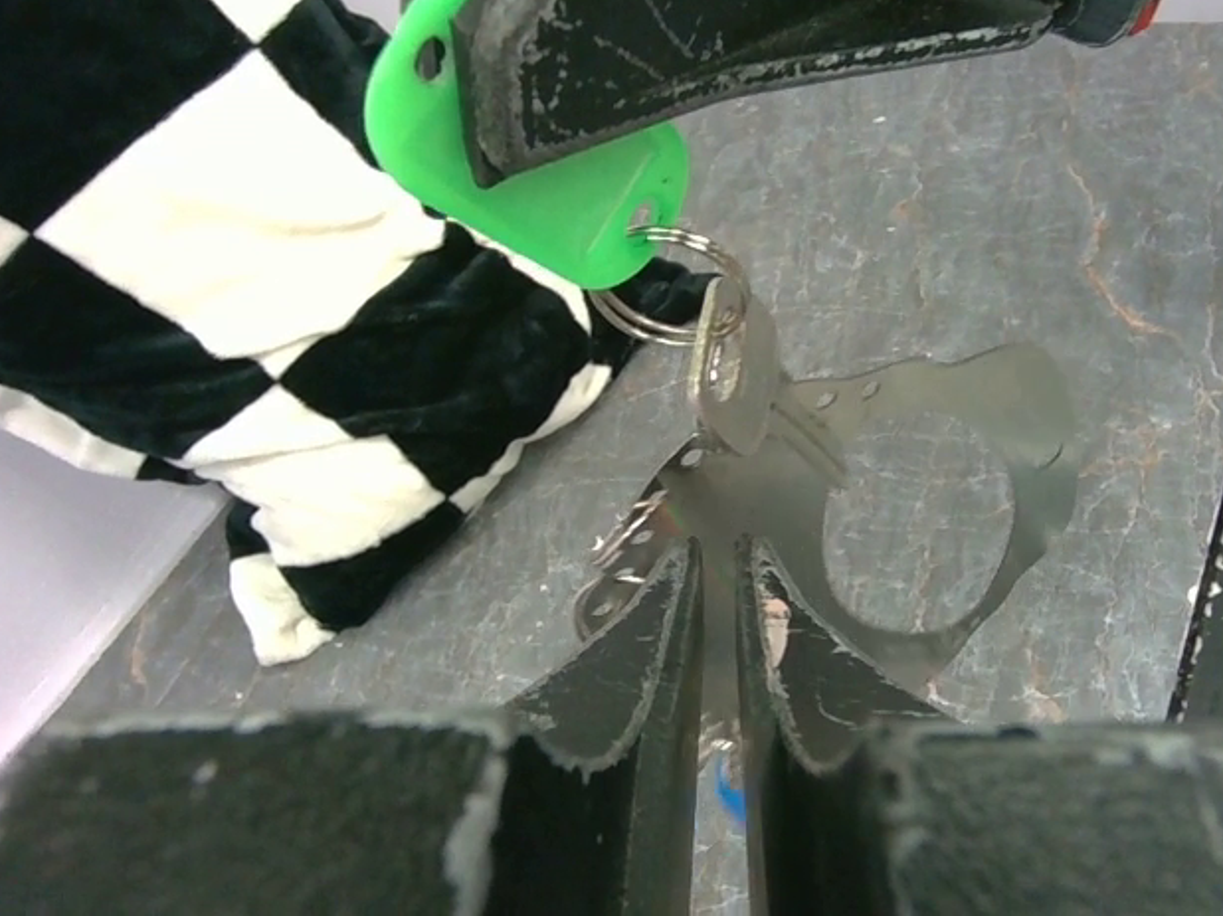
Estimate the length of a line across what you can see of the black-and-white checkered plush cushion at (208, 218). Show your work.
Physical size ≈ 34.1 cm
Edge pixels: (38, 444), (360, 20)
Size in the image = sqrt((360 - 38)^2 + (444 - 20)^2) = 532 px
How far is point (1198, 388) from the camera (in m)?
0.518
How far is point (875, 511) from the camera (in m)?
0.534
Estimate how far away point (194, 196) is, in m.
0.453
